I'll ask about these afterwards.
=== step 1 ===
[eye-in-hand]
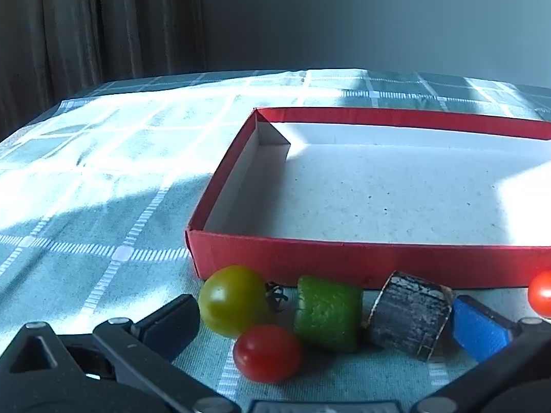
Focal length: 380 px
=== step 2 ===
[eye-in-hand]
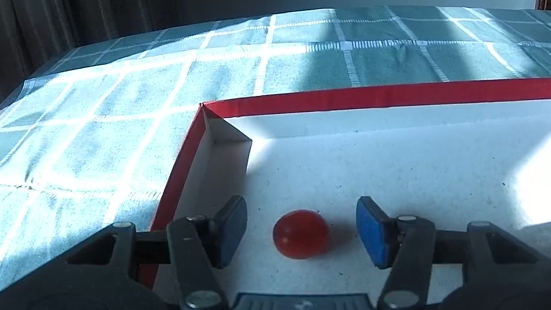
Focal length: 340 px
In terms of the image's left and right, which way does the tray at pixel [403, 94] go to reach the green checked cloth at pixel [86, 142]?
Left
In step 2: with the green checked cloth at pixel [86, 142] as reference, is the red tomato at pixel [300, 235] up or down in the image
Down
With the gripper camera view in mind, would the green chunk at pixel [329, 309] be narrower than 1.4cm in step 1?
No
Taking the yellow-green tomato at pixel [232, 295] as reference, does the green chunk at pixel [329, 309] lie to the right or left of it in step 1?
Right
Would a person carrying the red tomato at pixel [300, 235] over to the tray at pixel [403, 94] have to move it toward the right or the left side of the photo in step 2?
Right
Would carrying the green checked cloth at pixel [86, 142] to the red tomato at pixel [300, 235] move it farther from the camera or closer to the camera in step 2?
Closer
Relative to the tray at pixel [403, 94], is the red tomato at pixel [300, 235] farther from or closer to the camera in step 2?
Closer
